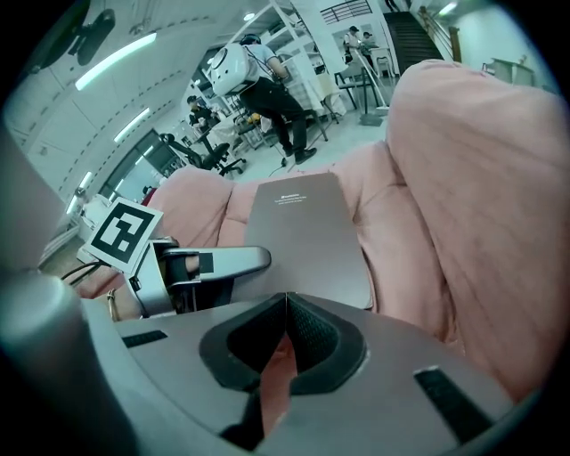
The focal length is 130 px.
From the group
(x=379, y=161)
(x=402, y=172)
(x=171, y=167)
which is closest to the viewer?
(x=402, y=172)

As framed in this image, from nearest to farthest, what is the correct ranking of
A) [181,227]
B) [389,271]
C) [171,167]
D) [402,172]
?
[389,271], [402,172], [181,227], [171,167]

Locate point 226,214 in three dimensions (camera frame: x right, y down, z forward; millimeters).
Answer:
(-143, -31, 308)

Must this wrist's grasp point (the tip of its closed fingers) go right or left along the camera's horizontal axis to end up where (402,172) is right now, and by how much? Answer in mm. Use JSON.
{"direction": "right", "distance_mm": 172}

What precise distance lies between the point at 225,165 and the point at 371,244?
7.475 feet

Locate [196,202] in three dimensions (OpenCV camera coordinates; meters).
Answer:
(-0.193, -0.053, 0.257)

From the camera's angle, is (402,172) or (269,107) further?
(269,107)

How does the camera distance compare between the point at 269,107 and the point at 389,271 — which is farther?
the point at 269,107

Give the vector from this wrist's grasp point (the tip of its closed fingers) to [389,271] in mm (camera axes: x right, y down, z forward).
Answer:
(114, -7, 9)

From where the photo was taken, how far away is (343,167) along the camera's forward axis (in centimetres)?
23.3

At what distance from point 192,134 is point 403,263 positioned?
591.2 centimetres

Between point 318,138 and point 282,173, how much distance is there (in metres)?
0.662

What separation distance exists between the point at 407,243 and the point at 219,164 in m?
2.218

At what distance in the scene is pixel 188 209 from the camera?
0.240 metres

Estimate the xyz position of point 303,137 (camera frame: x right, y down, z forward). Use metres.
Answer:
(0.155, -0.811, 1.088)

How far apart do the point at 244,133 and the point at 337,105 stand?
1375mm

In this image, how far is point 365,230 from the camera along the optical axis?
0.165 metres

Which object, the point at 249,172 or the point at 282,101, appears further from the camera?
the point at 249,172

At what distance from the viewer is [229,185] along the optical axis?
0.349 meters

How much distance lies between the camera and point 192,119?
1.805 metres

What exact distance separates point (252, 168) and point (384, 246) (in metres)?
1.865

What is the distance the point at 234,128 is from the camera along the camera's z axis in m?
2.023

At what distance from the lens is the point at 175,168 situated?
157.57 inches

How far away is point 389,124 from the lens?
0.522 ft

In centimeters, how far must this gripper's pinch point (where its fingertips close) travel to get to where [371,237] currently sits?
13.0

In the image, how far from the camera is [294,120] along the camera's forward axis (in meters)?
1.021
